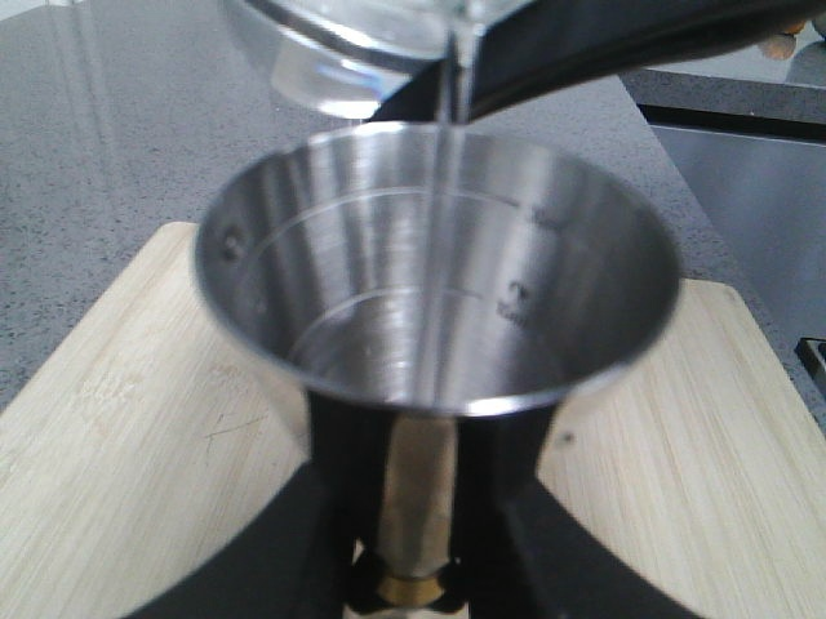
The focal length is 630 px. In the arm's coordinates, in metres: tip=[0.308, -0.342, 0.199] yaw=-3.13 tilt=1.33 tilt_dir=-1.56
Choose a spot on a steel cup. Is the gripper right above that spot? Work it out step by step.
Steel cup: at (433, 277)
Going straight down, the gripper lands at: (411, 464)
Offset right in the picture ≈ 0.001 m
Offset up in the picture ≈ -0.006 m (measured in the arm's xy plane; from this camera angle, the point appears above the landing spot)
Picture right, in the arm's axes = (cos(yaw), sin(yaw)) = (cos(-3.13), sin(-3.13)) = (-1.000, -0.012)
Picture up, in the arm's axes = (-sin(yaw), cos(yaw)) = (0.012, -1.000)
Move = offset right · picture right + offset up · picture up = 0.001 · (-1.000, -0.012) + (-0.006) · (0.012, -1.000) = (-0.001, 0.006) m
Target = tip + move = (0.308, -0.342) + (-0.001, 0.006) = (0.307, -0.336) m
Distance to move = √((-0.001)² + 0.006²) = 0.006 m
Lined up (within 0.02 m)? 0.006 < 0.02, so yes
